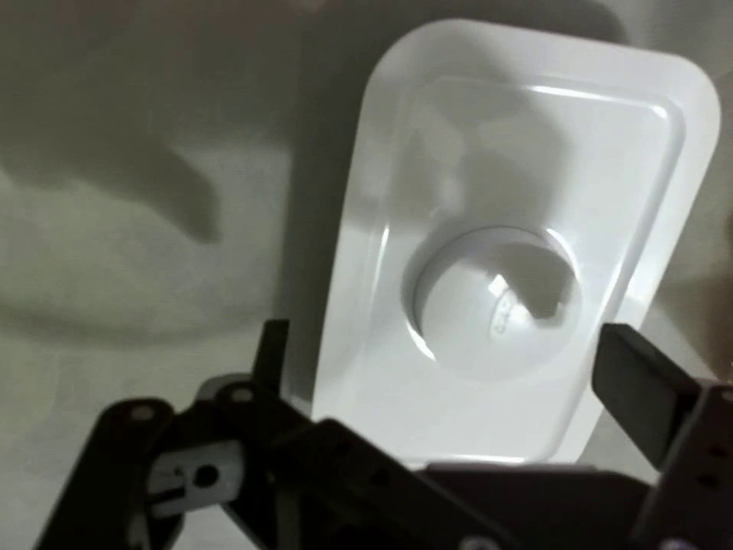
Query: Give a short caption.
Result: Black gripper over a shiny white tray-like object
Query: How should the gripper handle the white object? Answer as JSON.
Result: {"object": "white object", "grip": "by opposite sides of the rim", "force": "gentle", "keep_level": true}
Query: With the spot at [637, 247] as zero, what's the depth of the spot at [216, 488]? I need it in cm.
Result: about -10.1 cm
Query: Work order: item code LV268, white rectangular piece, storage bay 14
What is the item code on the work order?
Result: LV268
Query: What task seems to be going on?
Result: Possibly picking up or placing something with a gripper
